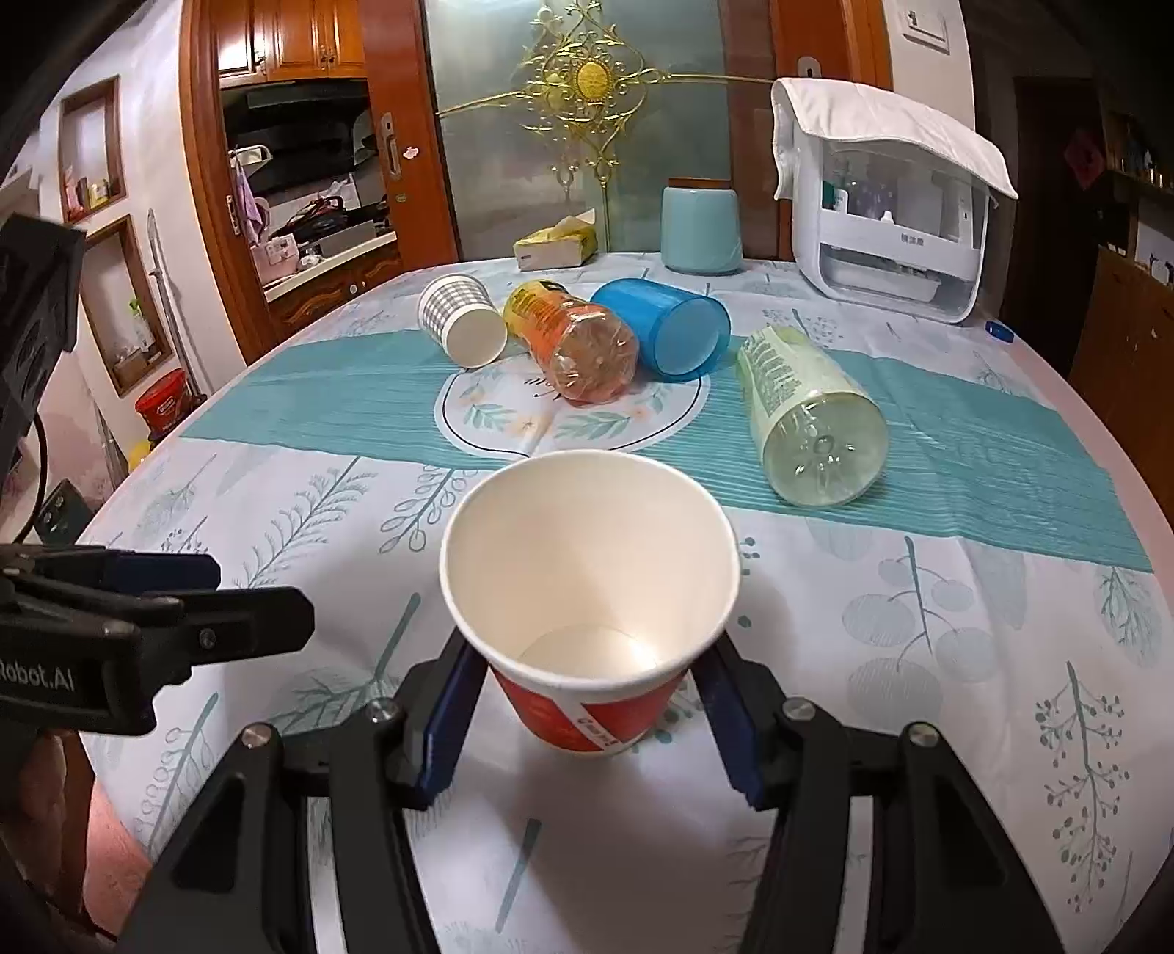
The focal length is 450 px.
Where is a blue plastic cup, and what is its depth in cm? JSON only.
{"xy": [682, 329], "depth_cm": 28.4}
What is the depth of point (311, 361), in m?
0.450
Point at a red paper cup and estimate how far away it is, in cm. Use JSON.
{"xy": [588, 571], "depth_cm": 14.0}
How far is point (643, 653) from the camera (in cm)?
14.4
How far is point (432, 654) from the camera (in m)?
0.165
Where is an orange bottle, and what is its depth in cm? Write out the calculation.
Position in the image: (580, 346)
Endpoints: (539, 365), (606, 308)
Size in pixels = sqrt((606 - 539)^2 + (365 - 308)^2) = 88 px
Real size ≈ 5.4 cm
Distance = focal length * real size / size in pixels = 450 * 5.4 / 88 = 27.6 cm
